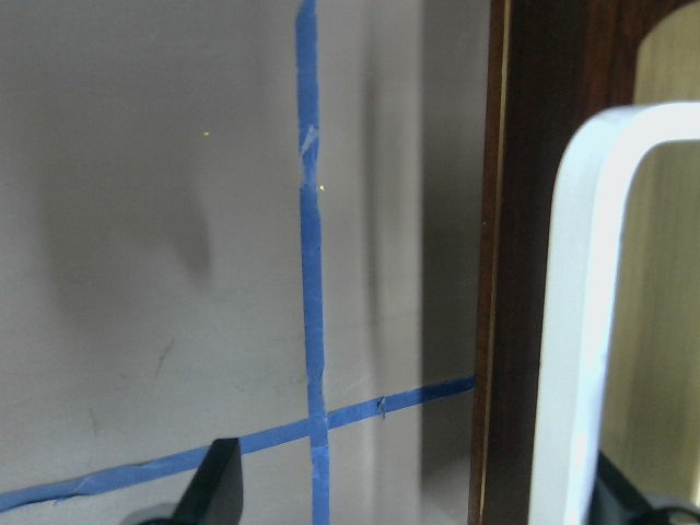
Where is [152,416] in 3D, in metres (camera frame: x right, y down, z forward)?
(-0.089, 0.068, 0.226)

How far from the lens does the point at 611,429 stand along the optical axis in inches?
7.45

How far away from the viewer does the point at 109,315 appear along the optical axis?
0.687ft

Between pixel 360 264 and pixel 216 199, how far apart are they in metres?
0.08

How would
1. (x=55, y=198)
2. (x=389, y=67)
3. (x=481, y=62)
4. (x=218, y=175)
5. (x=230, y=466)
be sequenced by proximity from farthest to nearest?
(x=481, y=62) → (x=389, y=67) → (x=218, y=175) → (x=55, y=198) → (x=230, y=466)

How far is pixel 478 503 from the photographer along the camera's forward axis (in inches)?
12.52

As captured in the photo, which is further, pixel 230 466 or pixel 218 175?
pixel 218 175

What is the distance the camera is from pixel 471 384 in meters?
0.31

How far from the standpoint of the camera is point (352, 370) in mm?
267

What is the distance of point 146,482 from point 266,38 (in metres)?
0.20

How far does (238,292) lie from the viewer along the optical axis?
23.1 centimetres

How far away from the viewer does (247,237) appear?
0.23 metres

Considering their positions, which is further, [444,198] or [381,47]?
[444,198]

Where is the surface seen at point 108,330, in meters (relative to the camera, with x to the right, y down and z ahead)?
(-0.101, 0.027, 0.210)

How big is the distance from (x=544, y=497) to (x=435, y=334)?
5.75 inches

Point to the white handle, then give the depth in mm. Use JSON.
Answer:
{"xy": [580, 328], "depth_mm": 134}

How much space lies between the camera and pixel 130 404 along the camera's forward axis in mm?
220
